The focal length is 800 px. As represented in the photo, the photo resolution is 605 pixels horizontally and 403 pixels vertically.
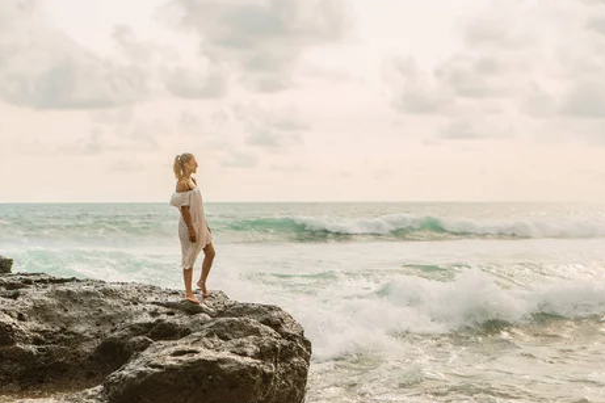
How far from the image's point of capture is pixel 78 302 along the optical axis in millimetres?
7021

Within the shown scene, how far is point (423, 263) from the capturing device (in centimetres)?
2219

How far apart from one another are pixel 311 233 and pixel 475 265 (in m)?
16.5

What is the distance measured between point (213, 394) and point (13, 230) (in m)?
33.0

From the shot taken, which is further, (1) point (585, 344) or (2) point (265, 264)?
(2) point (265, 264)

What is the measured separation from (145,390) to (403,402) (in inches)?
127

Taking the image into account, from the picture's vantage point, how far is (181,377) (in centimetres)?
557

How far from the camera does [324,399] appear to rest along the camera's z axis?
26.6 feet

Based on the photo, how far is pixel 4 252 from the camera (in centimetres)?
2306

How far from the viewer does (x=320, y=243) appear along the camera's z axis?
33232 millimetres

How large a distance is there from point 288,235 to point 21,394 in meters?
29.1

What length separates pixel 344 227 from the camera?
37522mm

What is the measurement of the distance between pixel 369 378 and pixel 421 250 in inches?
832

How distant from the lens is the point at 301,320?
12.4 m

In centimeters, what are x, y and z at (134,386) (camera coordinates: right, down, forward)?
(-115, 127, 550)

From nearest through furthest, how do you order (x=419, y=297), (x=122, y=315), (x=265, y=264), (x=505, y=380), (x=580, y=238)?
(x=122, y=315), (x=505, y=380), (x=419, y=297), (x=265, y=264), (x=580, y=238)

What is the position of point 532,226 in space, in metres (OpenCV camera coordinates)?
(12.15, 1.32, 42.14)

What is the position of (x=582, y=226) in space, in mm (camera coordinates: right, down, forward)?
(15122, 1350, 43043)

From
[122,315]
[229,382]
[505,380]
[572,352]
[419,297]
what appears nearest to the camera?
[229,382]

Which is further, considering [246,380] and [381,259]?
[381,259]

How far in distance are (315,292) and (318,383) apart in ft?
22.6

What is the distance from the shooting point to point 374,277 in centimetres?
1804

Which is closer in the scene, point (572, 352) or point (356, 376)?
point (356, 376)
